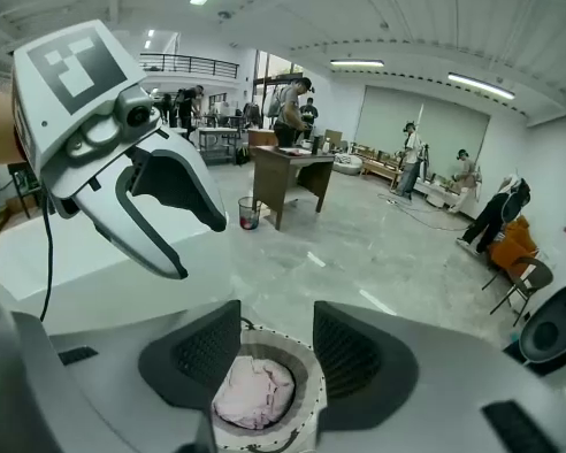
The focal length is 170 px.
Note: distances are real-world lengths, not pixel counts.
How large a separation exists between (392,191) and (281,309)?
12.891 feet

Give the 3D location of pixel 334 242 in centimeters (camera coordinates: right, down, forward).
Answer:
(53.6, 16.6, 177.9)

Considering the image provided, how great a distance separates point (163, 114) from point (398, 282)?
4.405m

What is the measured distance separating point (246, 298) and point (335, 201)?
2056mm

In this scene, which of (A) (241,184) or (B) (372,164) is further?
(B) (372,164)

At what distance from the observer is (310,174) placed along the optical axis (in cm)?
214.9

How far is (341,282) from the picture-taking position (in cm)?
134.0

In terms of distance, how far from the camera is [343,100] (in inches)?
178.17

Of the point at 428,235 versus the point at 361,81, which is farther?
the point at 361,81

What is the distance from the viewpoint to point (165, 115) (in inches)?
99.68

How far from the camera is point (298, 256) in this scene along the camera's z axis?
151.5 cm

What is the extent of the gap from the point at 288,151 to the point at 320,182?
69.1 centimetres

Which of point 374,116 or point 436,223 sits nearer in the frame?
point 436,223

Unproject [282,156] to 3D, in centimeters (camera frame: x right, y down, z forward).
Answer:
(-0.3, -60.9, 144.1)

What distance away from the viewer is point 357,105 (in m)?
4.347

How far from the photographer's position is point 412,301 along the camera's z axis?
121.6cm

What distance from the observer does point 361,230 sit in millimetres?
2042

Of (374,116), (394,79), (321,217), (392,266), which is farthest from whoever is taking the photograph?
(374,116)

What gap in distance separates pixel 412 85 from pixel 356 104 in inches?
67.25

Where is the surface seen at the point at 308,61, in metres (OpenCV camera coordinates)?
(0.757, -4.462, 3.544)

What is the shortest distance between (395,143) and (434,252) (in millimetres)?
3812

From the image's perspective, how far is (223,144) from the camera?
3.536 m

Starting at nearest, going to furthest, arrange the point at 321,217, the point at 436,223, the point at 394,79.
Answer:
the point at 321,217 < the point at 436,223 < the point at 394,79
